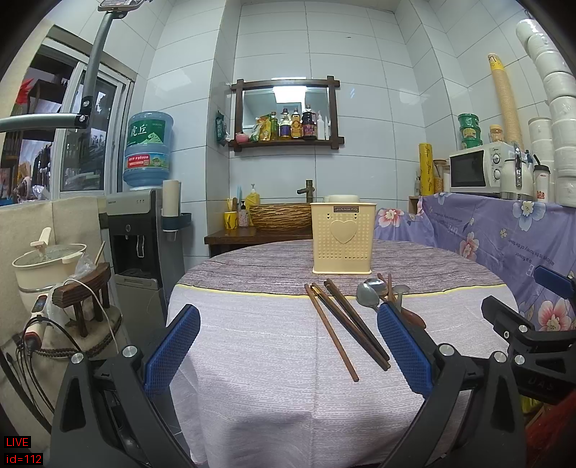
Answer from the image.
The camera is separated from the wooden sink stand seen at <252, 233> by 1.116 meters.
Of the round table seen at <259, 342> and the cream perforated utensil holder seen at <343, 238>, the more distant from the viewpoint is the cream perforated utensil holder.
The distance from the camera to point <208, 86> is 0.971 meters.
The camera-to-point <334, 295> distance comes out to 0.363 meters.
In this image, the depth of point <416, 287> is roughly 0.371 meters.
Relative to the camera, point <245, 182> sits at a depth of 1.469 meters.
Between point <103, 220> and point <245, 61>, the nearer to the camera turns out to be point <103, 220>.
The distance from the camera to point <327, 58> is 1.255 meters.
